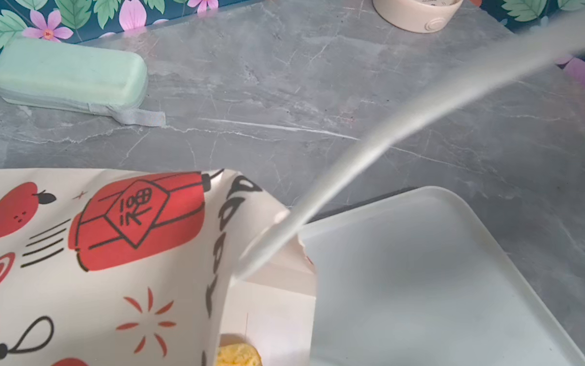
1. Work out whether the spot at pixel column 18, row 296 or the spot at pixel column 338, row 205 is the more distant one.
the spot at pixel column 338, row 205
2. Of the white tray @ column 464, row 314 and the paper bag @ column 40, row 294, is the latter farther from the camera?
no
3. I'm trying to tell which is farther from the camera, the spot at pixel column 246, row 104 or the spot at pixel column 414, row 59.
the spot at pixel column 414, row 59
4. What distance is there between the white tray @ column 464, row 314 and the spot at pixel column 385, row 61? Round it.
about 13 in
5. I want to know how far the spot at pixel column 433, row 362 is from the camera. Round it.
about 12 in
